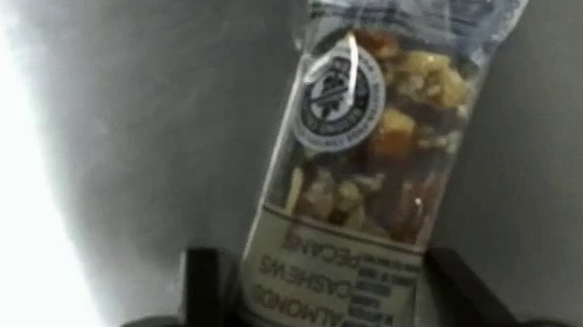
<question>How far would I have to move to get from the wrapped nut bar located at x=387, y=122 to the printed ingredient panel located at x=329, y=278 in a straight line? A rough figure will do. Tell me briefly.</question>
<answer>Roughly 31 mm in a straight line.</answer>
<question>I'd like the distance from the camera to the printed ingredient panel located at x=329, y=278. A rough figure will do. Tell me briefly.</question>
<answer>Around 149 mm.</answer>
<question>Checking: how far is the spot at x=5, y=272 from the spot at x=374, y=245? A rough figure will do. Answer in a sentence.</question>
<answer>I'd say 76 mm.</answer>
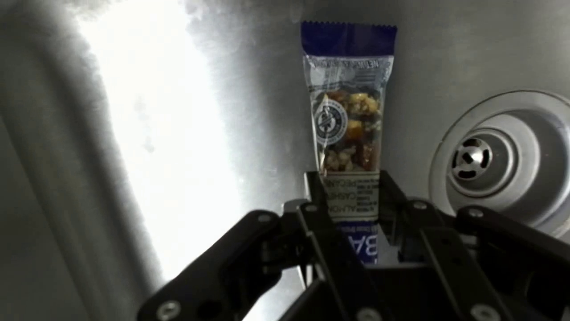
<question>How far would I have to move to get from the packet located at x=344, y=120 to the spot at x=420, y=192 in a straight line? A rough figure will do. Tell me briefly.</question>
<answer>Roughly 103 mm in a straight line.</answer>
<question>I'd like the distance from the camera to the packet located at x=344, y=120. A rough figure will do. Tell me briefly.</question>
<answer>Around 148 mm.</answer>
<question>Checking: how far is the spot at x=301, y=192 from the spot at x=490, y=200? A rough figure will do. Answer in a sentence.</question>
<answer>I'd say 153 mm.</answer>
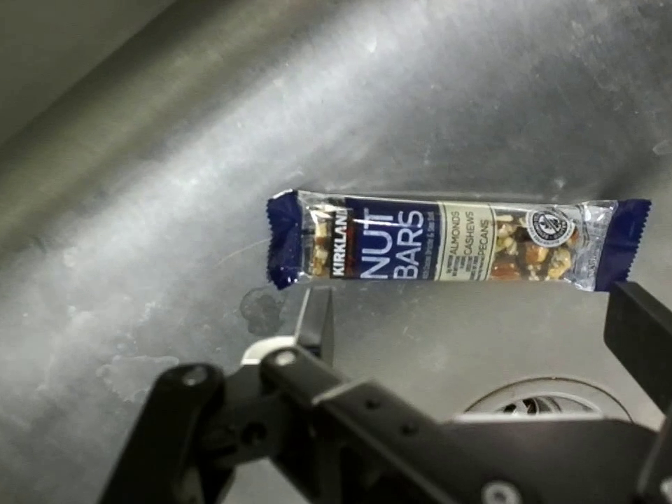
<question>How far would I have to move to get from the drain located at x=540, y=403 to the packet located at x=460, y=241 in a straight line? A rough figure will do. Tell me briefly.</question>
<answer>Roughly 117 mm in a straight line.</answer>
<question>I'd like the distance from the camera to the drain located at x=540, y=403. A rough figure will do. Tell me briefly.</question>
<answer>Around 265 mm.</answer>
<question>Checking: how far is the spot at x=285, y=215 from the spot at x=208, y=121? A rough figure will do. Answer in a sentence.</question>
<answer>I'd say 49 mm.</answer>
